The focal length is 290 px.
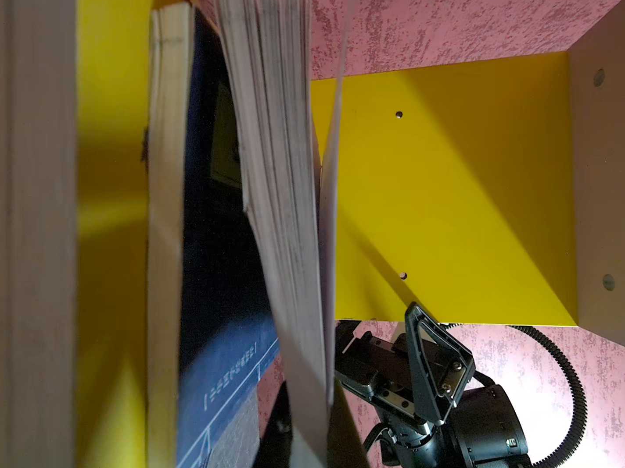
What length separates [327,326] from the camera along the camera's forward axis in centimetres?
7.7

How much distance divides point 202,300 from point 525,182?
0.844 ft

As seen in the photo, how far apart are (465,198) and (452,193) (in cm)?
1.1

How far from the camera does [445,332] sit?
9.53 inches

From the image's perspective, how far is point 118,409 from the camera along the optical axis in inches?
2.87

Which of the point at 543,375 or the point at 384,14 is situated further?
the point at 543,375

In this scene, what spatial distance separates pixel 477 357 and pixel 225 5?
75.8cm

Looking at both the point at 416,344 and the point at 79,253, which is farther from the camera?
the point at 416,344

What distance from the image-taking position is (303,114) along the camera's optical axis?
0.241 feet

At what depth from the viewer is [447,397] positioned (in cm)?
22.6

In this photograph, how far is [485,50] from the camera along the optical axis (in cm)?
38.2

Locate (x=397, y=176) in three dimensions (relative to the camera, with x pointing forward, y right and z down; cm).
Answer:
(25.7, 7.4, -4.7)

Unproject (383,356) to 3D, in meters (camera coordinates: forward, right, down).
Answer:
(0.305, 0.072, 0.116)

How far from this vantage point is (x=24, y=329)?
0.061 metres

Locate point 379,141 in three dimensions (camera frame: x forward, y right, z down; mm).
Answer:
(258, 59, -76)

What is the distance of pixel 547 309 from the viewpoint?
0.772 ft

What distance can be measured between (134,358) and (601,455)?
0.943m

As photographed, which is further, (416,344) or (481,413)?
(481,413)

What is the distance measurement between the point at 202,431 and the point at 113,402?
1.42 inches

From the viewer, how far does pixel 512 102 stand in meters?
0.237

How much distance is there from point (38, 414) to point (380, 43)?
0.409 meters

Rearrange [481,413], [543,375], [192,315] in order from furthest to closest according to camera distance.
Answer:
[543,375]
[481,413]
[192,315]

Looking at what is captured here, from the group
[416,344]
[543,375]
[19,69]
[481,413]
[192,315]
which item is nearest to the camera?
[19,69]
